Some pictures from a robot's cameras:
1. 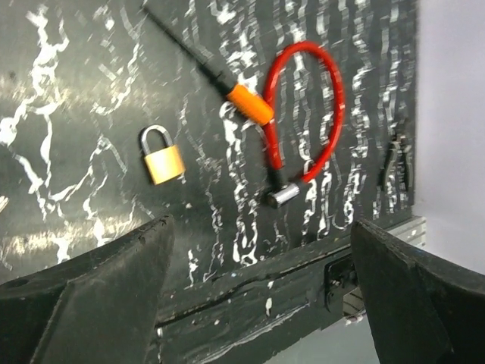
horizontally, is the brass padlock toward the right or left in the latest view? left
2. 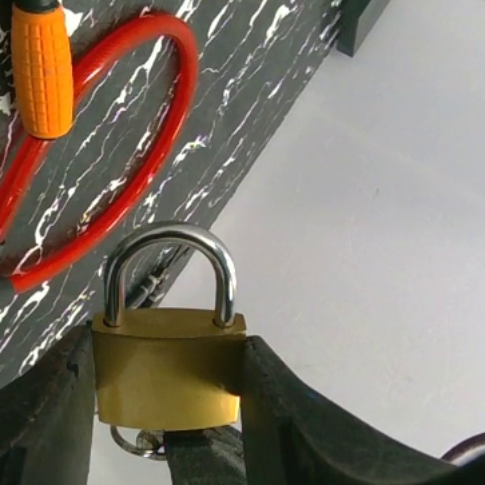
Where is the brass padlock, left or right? left
